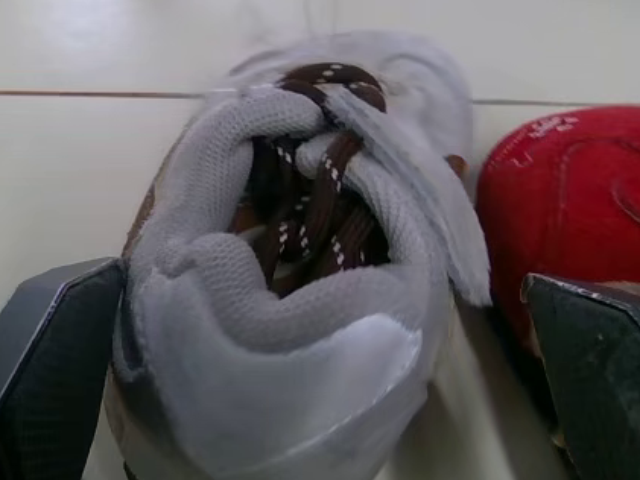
**Find a red shoe. Give the pixel, then the depth in cm. Not visible? Then just say "missing".**
(620, 205), 13.9 cm

**How far is point (320, 129) from me, looking through this camera? Reply in plain English.**
The picture puts point (320, 129) at a depth of 10.8 cm.

**In this picture, how far from the camera is point (239, 178)? Reply in plain English.**
Point (239, 178) is at a depth of 10.0 cm.

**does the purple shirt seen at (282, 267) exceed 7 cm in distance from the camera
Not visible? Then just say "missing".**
missing

